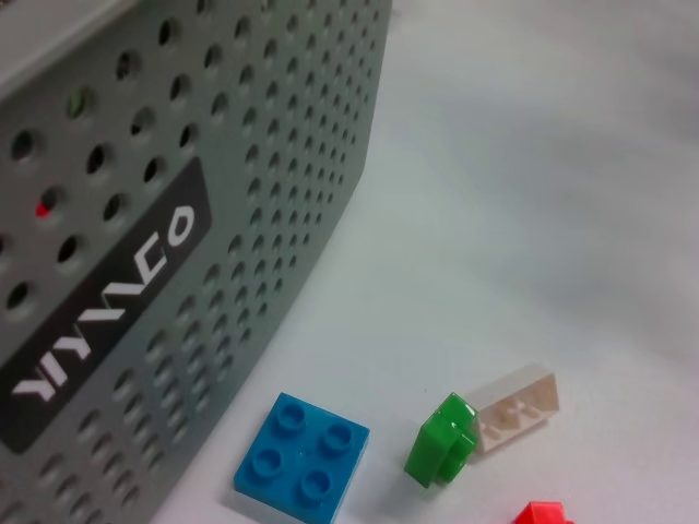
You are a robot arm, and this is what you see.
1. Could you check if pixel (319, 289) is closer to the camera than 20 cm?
No.
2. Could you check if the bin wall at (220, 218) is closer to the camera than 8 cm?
No.
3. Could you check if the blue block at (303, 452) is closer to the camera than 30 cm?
Yes.
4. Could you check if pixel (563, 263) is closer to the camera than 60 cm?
Yes.
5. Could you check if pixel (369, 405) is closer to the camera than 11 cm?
No.
